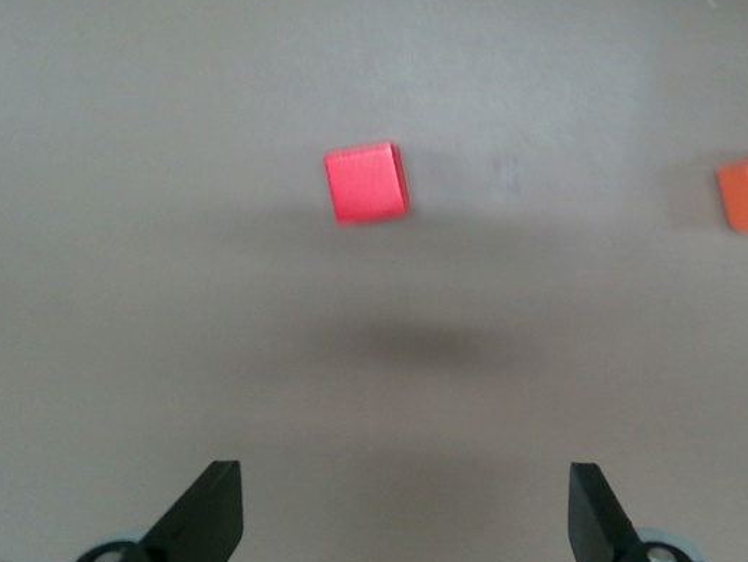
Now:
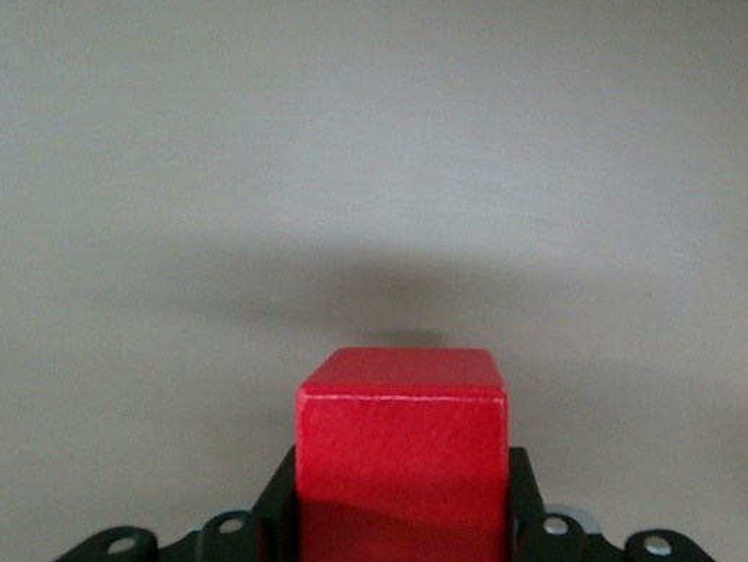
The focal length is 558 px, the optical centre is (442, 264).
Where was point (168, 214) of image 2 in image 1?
[338, 74]
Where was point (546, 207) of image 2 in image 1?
[552, 51]
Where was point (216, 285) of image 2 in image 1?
[368, 113]
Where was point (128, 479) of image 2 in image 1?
[328, 228]
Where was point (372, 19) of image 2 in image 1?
out of view
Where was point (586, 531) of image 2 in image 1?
on the gripper
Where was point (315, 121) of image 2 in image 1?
[416, 11]
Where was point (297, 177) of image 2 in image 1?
[409, 46]
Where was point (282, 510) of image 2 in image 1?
on the gripper
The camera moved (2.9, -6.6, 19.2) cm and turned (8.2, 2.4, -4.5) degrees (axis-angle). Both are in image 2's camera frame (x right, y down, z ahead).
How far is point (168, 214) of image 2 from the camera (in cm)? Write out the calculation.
In image 1: (338, 74)
Lens distortion: small
Without the rotation = (338, 74) rotated by (-8.2, -2.4, 4.5) degrees = (330, 150)
Parallax in x = 330 - 168 = 162 px
Pixels from centre = 330 - 442 = -112 px
Depth = (focal length * move right - pixels from centre * move ahead) / parallax = (558 * 2.9 - (-112) * 19.2) / 162 = (1618.2 - (-2150.4)) / 162 = 3768.6 / 162 = 23.3 cm
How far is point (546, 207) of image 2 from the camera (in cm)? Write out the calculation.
In image 1: (552, 51)
Lens distortion: small
Without the rotation = (552, 51) rotated by (-8.2, -2.4, 4.5) degrees = (536, 147)
Parallax in y = 147 - 207 = -60 px
Pixels from centre = 147 - 264 = -117 px
Depth = (focal length * move down - pixels from centre * move ahead) / parallax = (558 * (-6.6) - (-117) * 19.2) / (-60) = (-3682.8 - (-2246.4)) / (-60) = -1436.4 / (-60) = 23.9 cm
